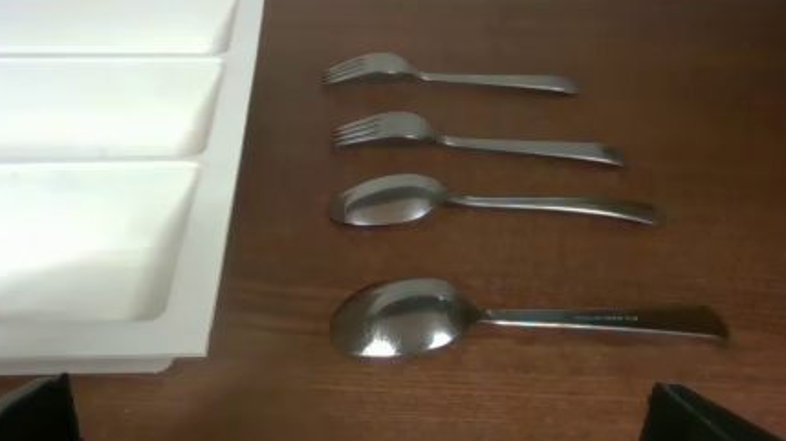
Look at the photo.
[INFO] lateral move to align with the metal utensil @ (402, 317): right 2.1 centimeters
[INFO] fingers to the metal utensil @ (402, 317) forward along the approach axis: 15.5 centimeters
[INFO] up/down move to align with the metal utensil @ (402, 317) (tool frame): down 9.5 centimeters
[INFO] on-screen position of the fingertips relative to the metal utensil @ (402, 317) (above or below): below
